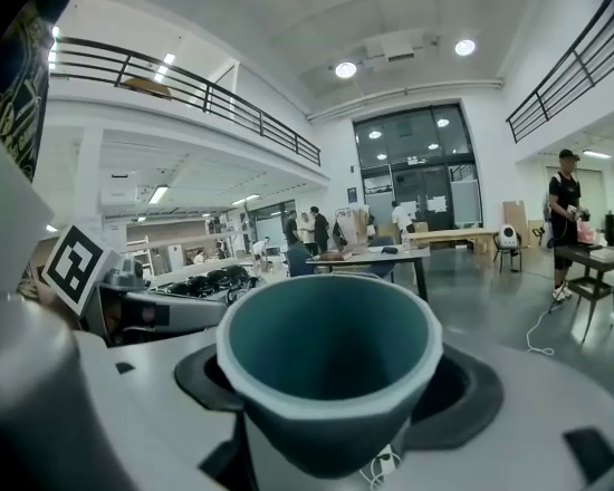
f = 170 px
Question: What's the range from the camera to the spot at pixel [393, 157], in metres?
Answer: Approximately 4.278m

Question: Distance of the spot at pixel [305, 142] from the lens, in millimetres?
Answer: Approximately 4367mm

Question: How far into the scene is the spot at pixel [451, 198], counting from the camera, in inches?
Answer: Approximately 140.9in

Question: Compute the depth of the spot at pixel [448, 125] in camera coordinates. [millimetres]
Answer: Approximately 3250mm

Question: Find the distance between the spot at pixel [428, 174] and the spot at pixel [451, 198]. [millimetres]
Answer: Approximately 945mm

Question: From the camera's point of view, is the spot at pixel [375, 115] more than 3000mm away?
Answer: Yes

